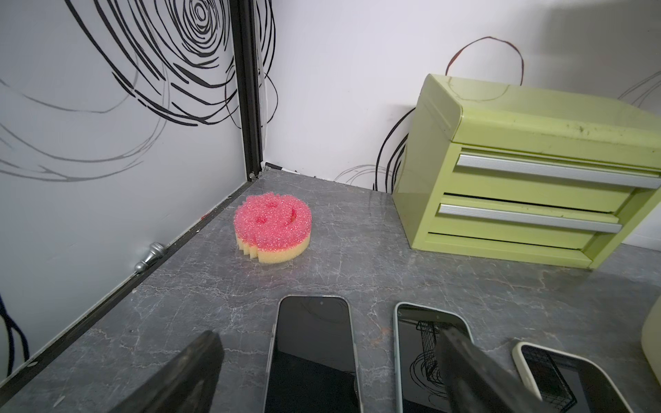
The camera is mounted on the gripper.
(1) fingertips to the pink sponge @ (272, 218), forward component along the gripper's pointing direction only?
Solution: approximately 19.7cm
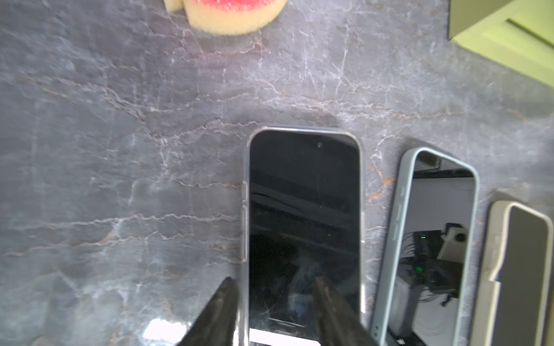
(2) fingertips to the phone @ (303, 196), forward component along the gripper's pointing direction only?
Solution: approximately 3.7cm
